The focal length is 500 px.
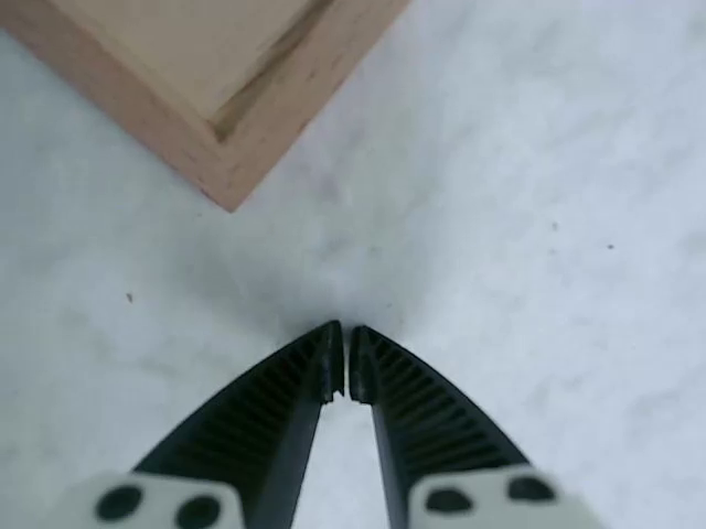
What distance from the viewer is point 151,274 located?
111mm

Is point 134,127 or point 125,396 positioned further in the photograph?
point 125,396

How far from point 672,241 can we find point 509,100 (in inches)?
1.92

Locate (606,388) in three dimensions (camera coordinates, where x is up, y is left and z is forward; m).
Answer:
(-0.030, -0.059, 0.123)

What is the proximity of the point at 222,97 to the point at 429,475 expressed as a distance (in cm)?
7.7

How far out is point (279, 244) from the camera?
10.9cm

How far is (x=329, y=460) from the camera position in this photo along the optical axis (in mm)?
130

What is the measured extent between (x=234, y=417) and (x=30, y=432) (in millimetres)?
76

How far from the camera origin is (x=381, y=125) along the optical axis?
0.099m

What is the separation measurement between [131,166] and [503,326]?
0.089 meters

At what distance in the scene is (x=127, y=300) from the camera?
4.47 inches

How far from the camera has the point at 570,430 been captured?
12.8 centimetres

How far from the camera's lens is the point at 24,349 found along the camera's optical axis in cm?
11.8

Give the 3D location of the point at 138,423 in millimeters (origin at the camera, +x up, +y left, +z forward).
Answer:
(-40, 57, 126)

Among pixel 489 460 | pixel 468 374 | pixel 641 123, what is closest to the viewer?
pixel 489 460

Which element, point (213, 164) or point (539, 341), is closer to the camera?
point (213, 164)

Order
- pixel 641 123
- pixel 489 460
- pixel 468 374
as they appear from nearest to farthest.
pixel 489 460
pixel 641 123
pixel 468 374

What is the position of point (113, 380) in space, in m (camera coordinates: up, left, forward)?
(-0.028, 0.061, 0.122)

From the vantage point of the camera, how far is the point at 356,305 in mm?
115

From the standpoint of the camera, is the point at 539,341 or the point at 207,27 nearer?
the point at 207,27

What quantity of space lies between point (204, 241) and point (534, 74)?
0.248 feet

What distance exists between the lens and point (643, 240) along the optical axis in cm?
10.9

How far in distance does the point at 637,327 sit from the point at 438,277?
0.049 metres
